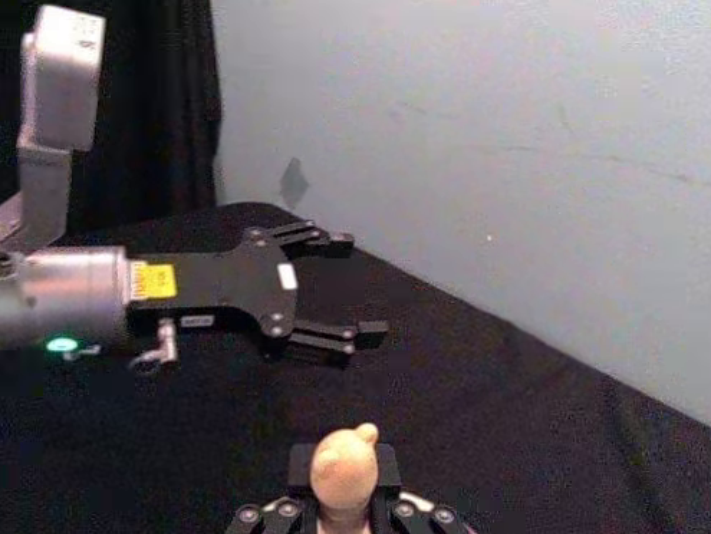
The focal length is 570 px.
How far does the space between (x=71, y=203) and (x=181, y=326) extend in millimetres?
674

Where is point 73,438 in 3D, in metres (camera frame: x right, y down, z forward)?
(-0.197, 0.120, 0.379)

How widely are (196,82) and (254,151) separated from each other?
0.144 metres

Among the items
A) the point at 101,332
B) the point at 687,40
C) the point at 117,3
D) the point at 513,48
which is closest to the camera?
the point at 101,332

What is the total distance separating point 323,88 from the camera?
703 mm

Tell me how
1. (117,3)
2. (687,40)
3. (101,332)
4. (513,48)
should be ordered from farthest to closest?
1. (117,3)
2. (513,48)
3. (687,40)
4. (101,332)

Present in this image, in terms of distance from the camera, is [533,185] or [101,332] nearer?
[101,332]

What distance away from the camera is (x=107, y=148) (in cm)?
87.7

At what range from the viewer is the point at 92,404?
0.415 metres

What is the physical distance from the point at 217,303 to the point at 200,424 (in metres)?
0.138

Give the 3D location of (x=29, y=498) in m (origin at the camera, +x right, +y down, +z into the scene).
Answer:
(-0.200, 0.142, 0.327)

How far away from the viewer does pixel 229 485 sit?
0.355m

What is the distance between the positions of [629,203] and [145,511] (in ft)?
1.366

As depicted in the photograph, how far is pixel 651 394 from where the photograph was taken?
0.483 metres

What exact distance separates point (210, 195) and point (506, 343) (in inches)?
24.29

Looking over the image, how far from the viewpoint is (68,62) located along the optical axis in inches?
7.72

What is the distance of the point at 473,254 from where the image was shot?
59.1 centimetres

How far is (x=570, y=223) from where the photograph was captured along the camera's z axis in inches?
19.73

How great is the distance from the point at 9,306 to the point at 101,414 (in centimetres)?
16.2

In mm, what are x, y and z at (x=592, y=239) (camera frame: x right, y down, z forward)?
(199, -23, 490)

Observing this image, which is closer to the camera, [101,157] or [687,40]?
[687,40]

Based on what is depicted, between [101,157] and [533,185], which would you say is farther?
[101,157]

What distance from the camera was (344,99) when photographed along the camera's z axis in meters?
0.681
